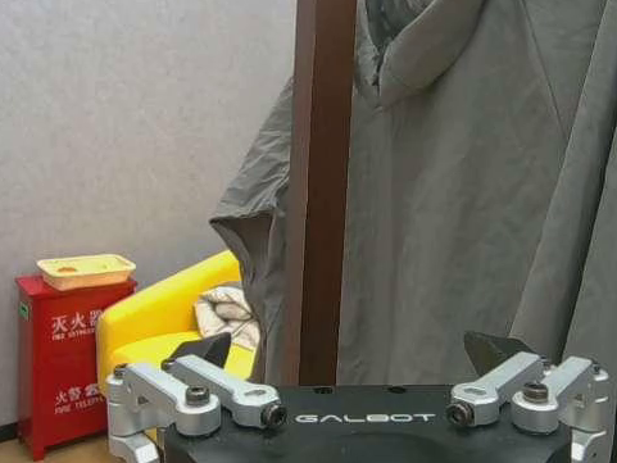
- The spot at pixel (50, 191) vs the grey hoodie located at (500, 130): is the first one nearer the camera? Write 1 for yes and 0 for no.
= 0
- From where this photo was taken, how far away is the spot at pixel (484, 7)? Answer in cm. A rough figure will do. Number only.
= 33
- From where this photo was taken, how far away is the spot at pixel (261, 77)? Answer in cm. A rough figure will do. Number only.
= 233
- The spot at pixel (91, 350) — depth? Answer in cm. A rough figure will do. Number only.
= 176
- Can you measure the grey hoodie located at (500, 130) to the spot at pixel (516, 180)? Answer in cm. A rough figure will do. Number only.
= 4
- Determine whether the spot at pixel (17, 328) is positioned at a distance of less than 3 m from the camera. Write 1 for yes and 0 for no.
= 1
